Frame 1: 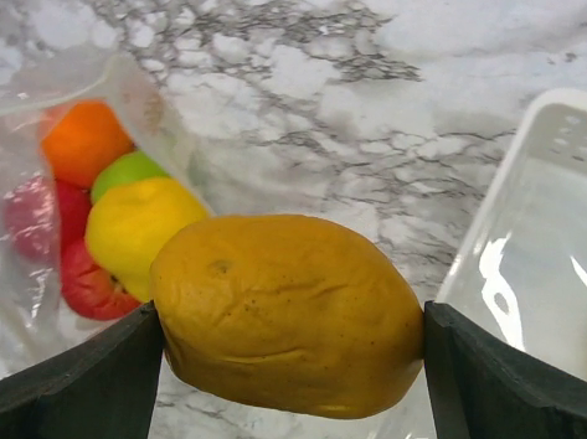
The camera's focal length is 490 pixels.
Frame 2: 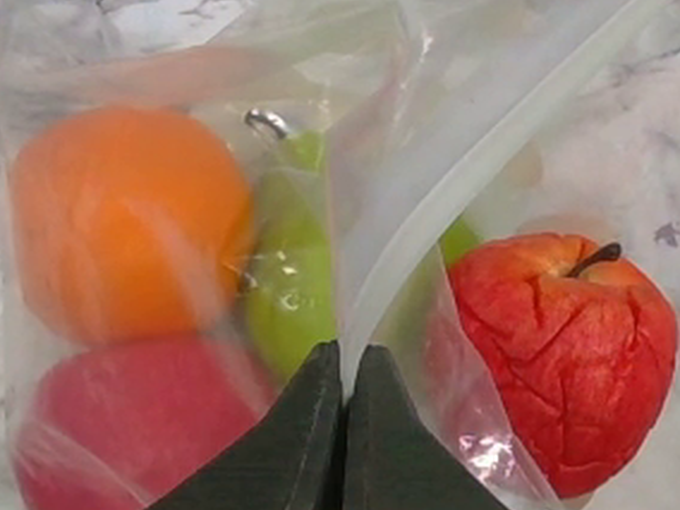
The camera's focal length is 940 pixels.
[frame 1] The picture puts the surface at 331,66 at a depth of 39.4 cm.
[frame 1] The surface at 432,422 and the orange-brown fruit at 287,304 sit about 24.7 cm from each other.
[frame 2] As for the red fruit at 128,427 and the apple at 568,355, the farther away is the red fruit.
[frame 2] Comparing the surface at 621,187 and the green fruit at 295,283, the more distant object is the surface at 621,187.
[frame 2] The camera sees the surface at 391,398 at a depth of 11.6 cm.
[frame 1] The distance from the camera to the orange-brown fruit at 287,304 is 12.6 cm.
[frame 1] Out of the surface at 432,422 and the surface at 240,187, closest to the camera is the surface at 432,422.
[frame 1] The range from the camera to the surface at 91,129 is 37.2 cm.
